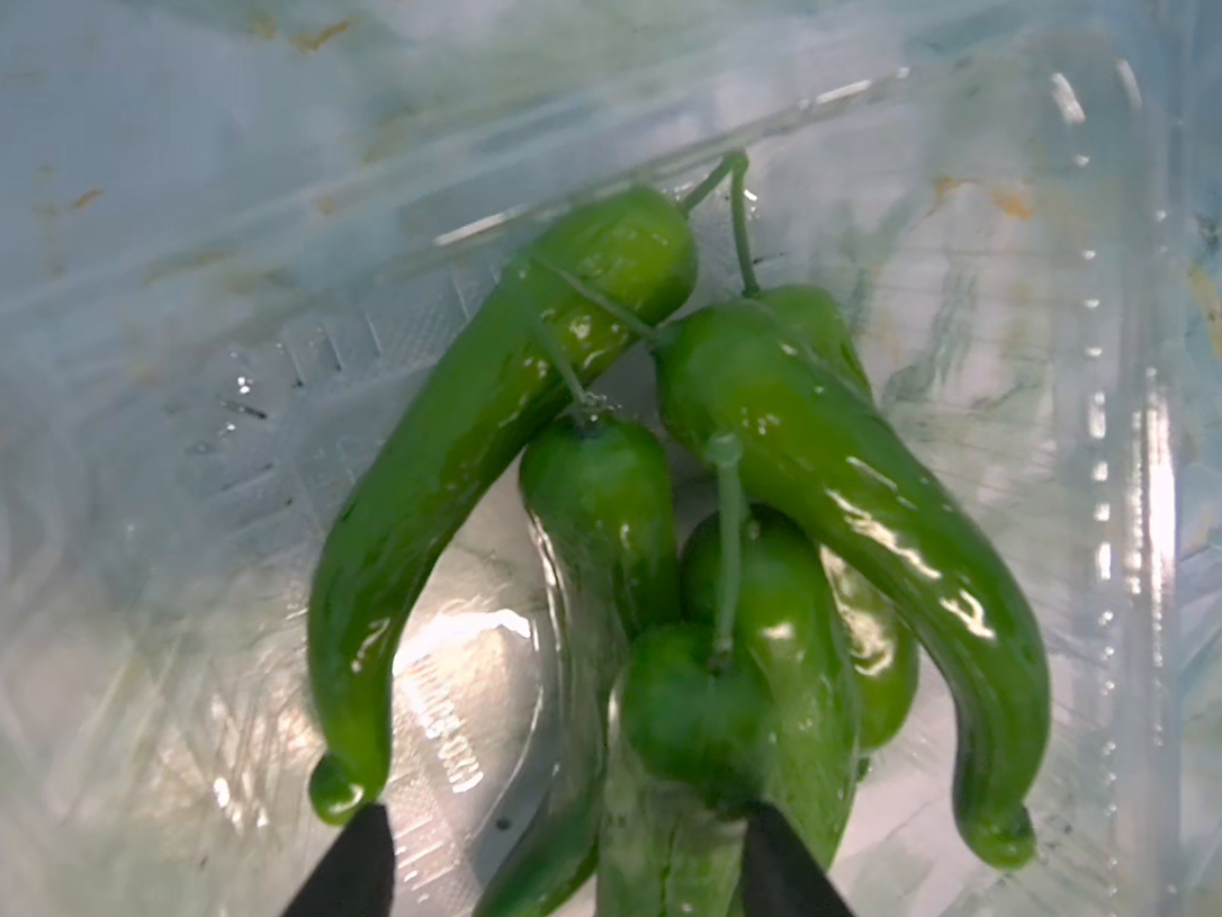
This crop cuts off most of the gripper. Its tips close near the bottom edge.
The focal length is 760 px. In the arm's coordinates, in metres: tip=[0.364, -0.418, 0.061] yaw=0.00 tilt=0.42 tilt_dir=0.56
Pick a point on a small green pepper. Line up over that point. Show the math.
Small green pepper: pixel (595, 479)
Going straight down, the gripper lands at: (463, 668)
Gap right in the image ~ 0.014 m
Gap up in the image ~ 0.039 m
Image right, in the arm's axes = (cos(yaw), sin(yaw)) = (cos(0.00), sin(0.00)) = (1.000, 0.000)
Image up, in the arm's axes = (-sin(yaw), cos(yaw)) = (0.000, 1.000)
Move = gap right * image right + gap up * image up = 0.014 * (1.000, 0.000) + 0.039 * (0.000, 1.000) = (0.014, 0.039) m
Goal = tip + move = (0.364, -0.418) + (0.014, 0.039) = (0.378, -0.379) m
Distance to move = sqrt(0.014**2 + 0.039**2) = 0.041 m
Already lined up (within 0.02 m)? 0.041 >= 0.02, so no
